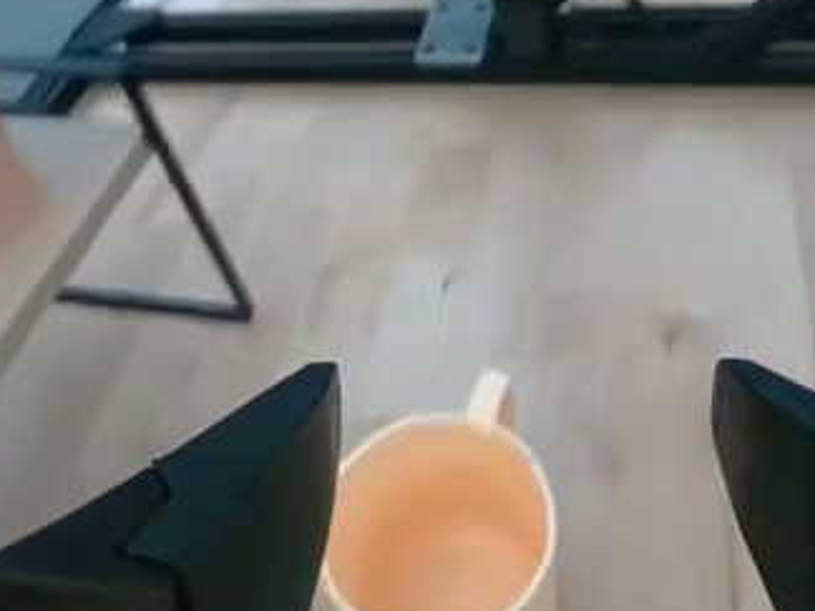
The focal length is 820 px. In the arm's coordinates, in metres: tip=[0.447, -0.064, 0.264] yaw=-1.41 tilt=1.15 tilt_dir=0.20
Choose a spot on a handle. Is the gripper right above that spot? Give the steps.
Handle: at (491, 406)
Spot straight below the gripper: below the picture
Gap right in the picture ≈ -0.012 m
Gap up in the picture ≈ 0.130 m
Picture right, in the arm's axes = (cos(yaw), sin(yaw)) = (cos(-1.41), sin(-1.41)) = (0.160, -0.987)
Picture up, in the arm's axes = (-sin(yaw), cos(yaw)) = (0.987, 0.160)
Move = gap right * picture right + gap up * picture up = -0.012 * (0.160, -0.987) + 0.130 * (0.987, 0.160) = (0.126, 0.033) m
New position = tip + move = (0.447, -0.064) + (0.126, 0.033) = (0.573, -0.031) m
Distance to move = sqrt(0.126^2 + 0.033^2) = 0.130 m
Lined up (within 0.02 m)? 0.130 >= 0.02, so no
